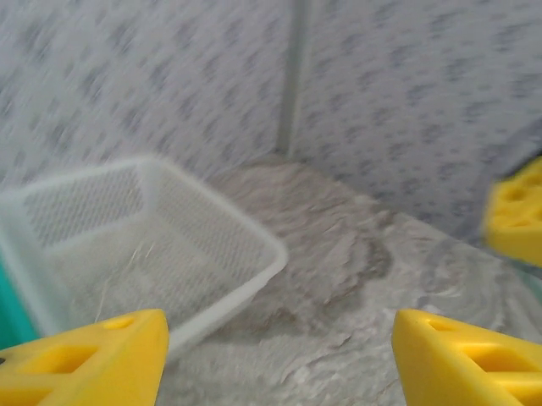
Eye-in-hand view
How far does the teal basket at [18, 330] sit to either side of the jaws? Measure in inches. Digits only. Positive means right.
-9.2

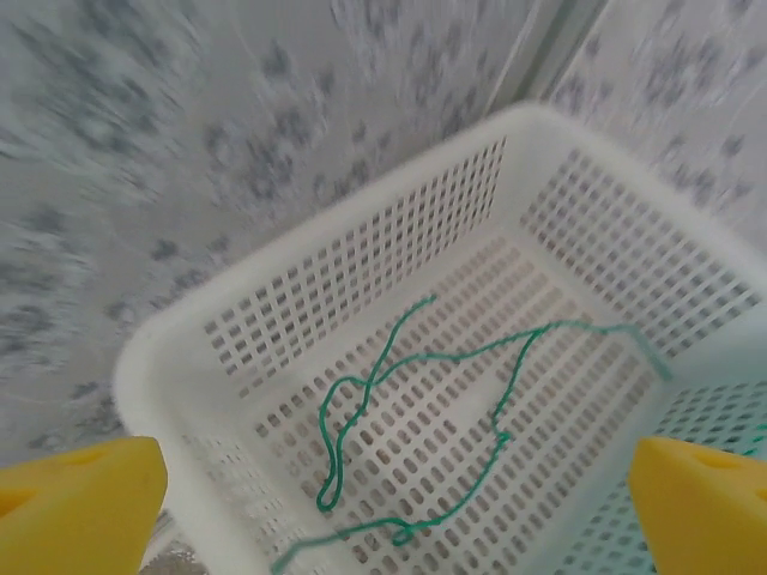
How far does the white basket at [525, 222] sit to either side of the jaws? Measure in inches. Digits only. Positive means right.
4.4

